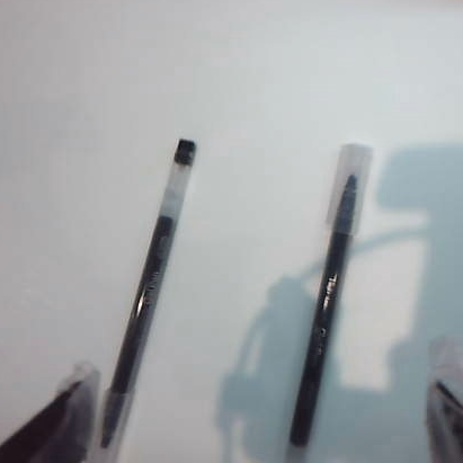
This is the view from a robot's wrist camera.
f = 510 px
In the left-right direction, the pen at (347, 198) is displaced from the claw by 1 in right.
